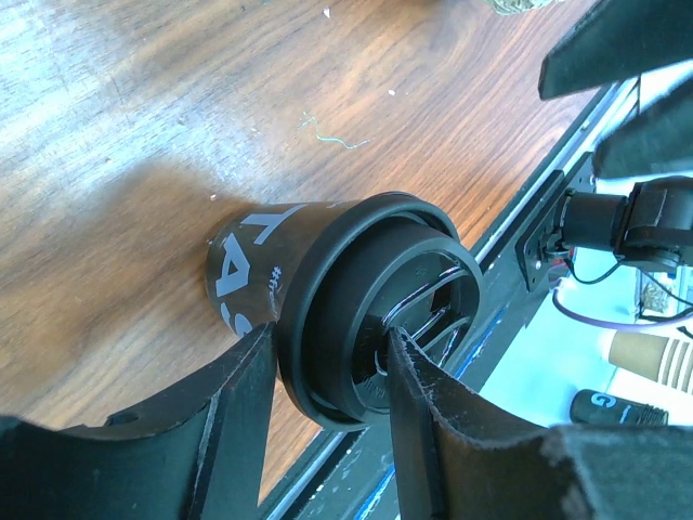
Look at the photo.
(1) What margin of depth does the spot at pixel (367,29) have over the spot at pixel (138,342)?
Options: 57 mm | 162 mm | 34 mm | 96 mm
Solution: 57 mm
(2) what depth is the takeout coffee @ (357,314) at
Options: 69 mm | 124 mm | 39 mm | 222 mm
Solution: 124 mm
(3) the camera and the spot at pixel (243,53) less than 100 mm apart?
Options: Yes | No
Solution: No
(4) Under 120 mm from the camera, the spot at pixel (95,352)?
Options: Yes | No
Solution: No
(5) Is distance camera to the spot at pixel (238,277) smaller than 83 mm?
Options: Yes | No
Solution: No
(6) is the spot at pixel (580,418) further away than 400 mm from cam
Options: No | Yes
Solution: Yes
